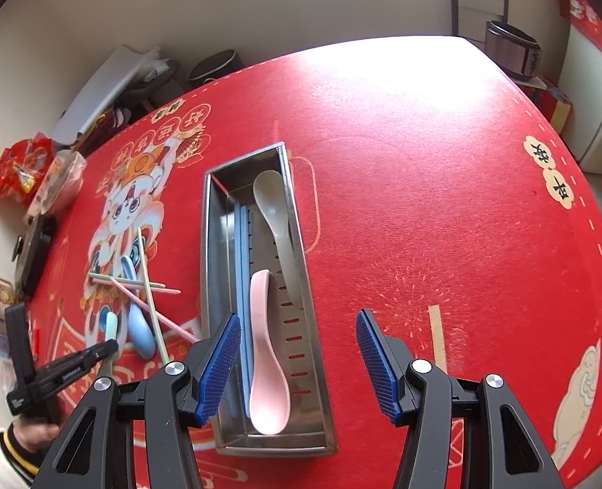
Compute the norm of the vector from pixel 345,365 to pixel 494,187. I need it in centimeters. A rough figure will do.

24

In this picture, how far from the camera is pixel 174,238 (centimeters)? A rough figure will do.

30

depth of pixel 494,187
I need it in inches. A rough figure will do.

9

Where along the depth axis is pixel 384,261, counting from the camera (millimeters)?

221

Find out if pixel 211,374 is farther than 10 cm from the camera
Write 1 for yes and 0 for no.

0

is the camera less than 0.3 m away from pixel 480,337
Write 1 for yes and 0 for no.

1

